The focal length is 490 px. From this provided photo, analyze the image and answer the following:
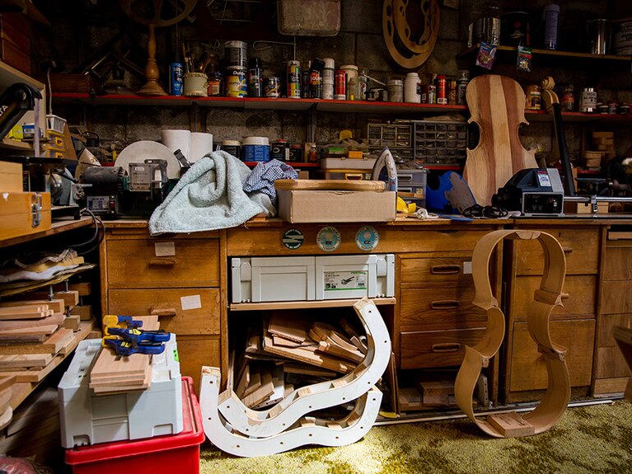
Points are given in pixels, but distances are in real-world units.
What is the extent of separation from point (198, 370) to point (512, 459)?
1397mm

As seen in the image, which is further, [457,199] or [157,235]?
[457,199]

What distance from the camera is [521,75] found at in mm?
3493

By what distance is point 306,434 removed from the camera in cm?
203

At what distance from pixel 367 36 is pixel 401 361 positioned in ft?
7.30

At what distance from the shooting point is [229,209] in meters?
2.17

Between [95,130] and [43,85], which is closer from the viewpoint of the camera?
[43,85]

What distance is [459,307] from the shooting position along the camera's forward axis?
7.92ft

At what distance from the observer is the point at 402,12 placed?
328cm

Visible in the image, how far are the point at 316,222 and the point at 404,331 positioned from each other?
0.71m

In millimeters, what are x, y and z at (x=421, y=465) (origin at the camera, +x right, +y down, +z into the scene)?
(421, 910, 1930)

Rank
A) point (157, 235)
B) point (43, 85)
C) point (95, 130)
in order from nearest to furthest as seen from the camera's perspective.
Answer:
point (157, 235), point (43, 85), point (95, 130)

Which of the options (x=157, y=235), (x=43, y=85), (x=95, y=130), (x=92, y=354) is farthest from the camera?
(x=95, y=130)

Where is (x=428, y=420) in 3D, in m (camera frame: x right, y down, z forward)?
(0.53, 0.87, 2.29)

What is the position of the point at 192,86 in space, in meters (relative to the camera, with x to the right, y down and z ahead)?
(-0.72, -0.88, 2.87)

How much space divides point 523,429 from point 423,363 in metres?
0.52

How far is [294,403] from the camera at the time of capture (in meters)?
2.04

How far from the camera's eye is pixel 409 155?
3.16 m

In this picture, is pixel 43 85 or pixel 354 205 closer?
pixel 354 205

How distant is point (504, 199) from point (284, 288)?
1.35 metres

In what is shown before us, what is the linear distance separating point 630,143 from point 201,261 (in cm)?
339

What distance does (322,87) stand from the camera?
305 cm

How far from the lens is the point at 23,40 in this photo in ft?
8.37
